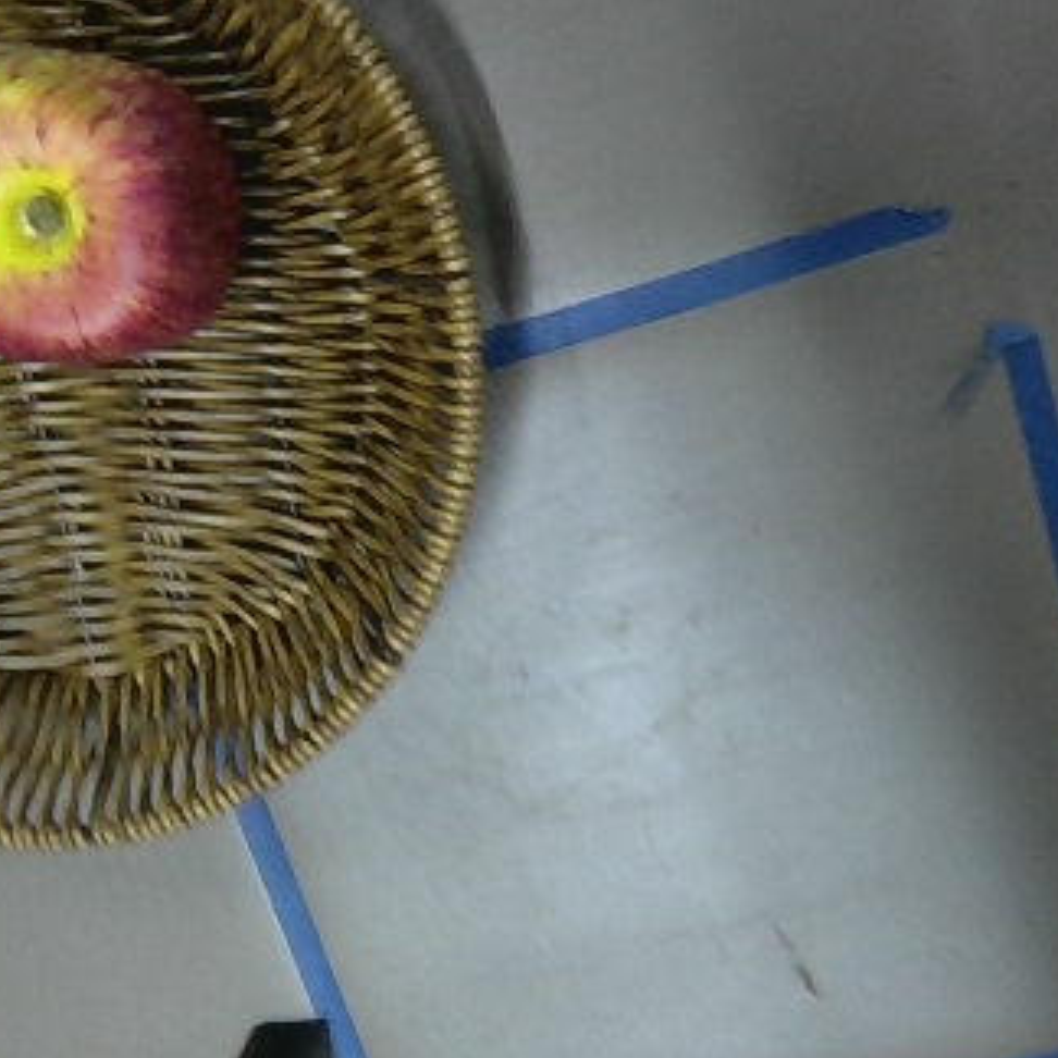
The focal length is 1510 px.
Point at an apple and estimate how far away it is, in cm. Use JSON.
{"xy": [80, 200], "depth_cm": 32.1}
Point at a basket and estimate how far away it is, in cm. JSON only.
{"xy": [151, 576], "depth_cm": 40.7}
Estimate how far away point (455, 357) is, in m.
0.352
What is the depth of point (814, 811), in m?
0.418
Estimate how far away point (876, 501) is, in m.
0.395
